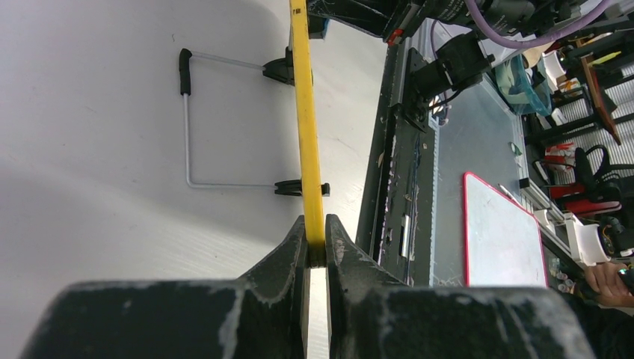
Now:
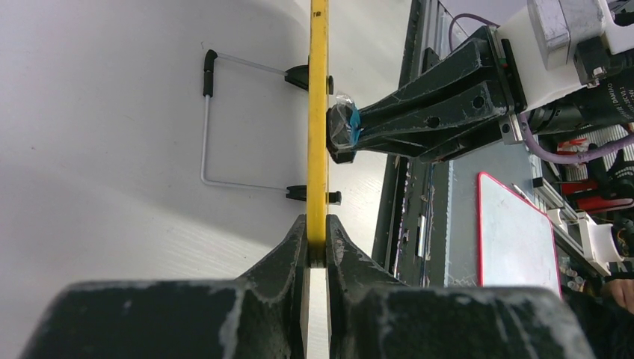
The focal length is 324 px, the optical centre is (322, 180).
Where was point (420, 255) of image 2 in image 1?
[404, 255]
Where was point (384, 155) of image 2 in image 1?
[367, 154]
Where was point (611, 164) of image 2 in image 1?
[597, 168]
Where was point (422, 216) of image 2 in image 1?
[406, 216]
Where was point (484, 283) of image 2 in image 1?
[471, 284]
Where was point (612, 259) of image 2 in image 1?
[599, 259]
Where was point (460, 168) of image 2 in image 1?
[445, 168]
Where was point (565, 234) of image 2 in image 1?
[552, 234]
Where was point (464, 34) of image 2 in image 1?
[448, 36]
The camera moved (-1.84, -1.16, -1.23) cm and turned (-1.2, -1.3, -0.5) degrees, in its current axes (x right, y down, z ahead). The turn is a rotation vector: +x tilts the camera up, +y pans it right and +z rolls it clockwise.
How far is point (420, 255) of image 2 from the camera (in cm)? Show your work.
Match in image 1: (404, 255)
Lens distortion: small
Without the rotation = (404, 255) rotated by (1.2, 1.3, 0.5) degrees = (411, 249)
Disparity in x = 411 - 420 = -9 px, too small to triangulate
Depth ~ 50.2 cm
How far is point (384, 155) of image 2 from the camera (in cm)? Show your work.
Match in image 1: (367, 154)
Lens distortion: small
Without the rotation = (367, 154) rotated by (1.2, 1.3, 0.5) degrees = (375, 147)
Disparity in x = 375 - 384 = -9 px, too small to triangulate
Depth ~ 51.0 cm
